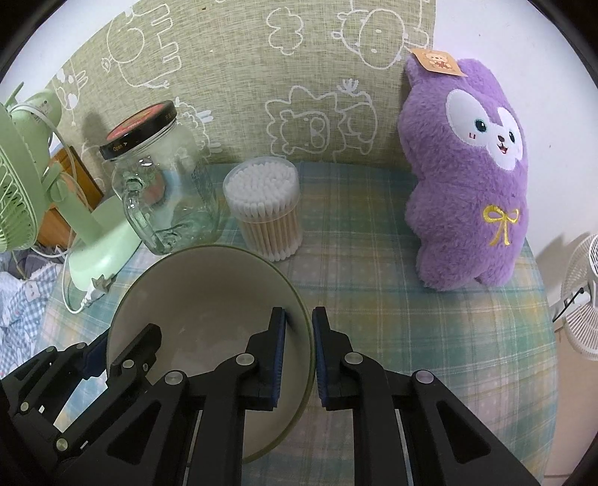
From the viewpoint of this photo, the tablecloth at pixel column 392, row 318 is 16.6 cm away.
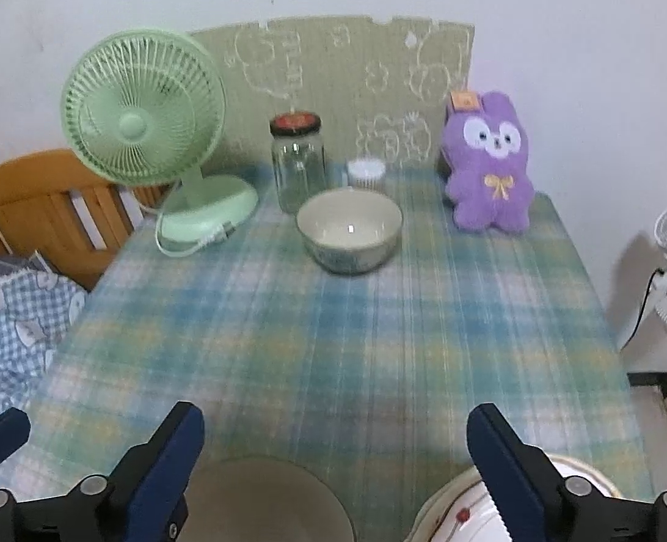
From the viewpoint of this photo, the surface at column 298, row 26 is 49.0 cm away.
